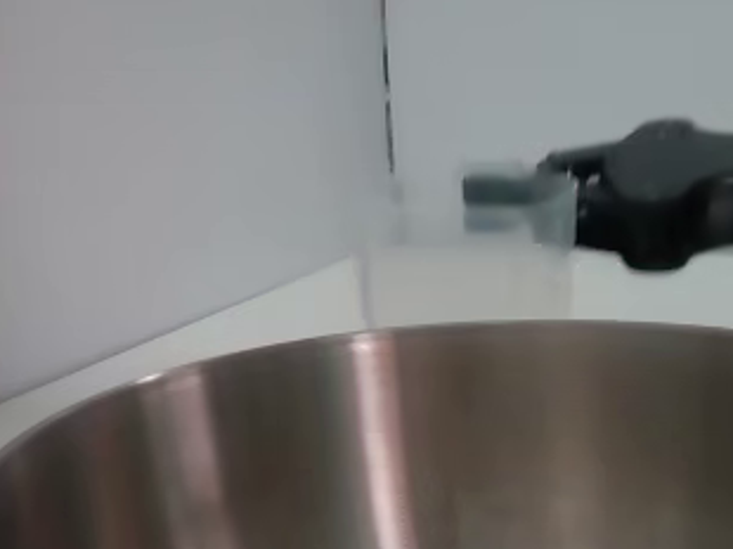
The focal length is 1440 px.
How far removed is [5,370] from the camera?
0.669m

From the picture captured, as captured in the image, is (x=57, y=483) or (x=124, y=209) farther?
(x=124, y=209)

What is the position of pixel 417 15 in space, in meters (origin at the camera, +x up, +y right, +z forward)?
(0.168, 0.032, 0.943)

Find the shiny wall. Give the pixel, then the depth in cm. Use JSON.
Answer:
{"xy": [263, 521], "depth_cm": 38.6}

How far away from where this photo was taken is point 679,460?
38.8 cm

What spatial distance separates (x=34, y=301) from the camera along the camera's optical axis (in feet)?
2.239

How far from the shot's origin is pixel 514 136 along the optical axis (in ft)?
3.037

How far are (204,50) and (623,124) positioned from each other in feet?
0.858

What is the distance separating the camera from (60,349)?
0.701 meters

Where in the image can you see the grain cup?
(464, 270)

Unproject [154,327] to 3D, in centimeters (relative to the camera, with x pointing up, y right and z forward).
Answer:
(-2.9, -11.3, 76.3)

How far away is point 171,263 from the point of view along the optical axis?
77.5cm

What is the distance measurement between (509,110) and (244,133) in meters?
0.188

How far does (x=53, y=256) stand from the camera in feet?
2.271

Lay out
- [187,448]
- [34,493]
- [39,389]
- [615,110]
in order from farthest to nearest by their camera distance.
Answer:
[615,110], [39,389], [187,448], [34,493]

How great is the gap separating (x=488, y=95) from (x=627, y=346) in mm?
544

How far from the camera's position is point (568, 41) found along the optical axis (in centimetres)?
89.2

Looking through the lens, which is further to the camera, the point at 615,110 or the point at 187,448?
the point at 615,110
